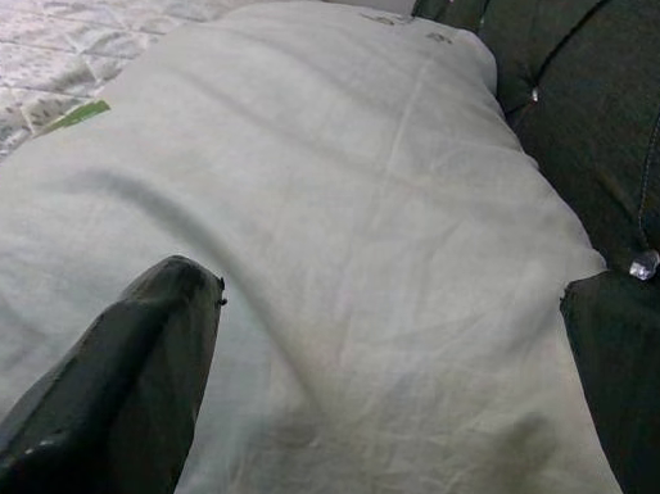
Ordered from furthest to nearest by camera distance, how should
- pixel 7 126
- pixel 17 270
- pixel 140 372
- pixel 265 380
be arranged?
pixel 7 126, pixel 17 270, pixel 265 380, pixel 140 372

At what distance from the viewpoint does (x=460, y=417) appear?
0.16 meters

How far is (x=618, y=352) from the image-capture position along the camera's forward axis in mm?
79

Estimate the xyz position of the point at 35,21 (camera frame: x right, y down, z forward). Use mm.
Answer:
(-349, -267, 647)

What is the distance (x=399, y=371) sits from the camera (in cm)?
16.4

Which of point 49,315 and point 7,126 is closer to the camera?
point 49,315

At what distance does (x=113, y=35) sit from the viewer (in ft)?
2.30

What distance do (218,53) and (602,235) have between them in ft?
0.80

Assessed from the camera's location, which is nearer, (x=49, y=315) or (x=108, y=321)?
(x=108, y=321)

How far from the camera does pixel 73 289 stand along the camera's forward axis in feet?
0.64

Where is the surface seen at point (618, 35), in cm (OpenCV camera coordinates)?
(19.0, -13.9, 34.1)

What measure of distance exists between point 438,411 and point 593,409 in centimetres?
7.7

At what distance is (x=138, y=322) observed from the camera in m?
0.07

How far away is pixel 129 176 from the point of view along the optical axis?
8.42 inches

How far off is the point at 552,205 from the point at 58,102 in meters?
0.48

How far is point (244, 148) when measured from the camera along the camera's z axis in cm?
22.4

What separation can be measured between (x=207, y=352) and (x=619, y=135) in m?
0.30

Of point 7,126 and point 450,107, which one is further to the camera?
point 7,126

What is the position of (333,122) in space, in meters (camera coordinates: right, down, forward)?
(0.002, -0.058, 0.247)

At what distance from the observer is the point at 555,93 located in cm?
41.2

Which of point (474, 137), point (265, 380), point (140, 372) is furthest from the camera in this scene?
point (474, 137)

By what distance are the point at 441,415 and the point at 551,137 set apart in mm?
302

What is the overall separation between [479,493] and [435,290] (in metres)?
0.07
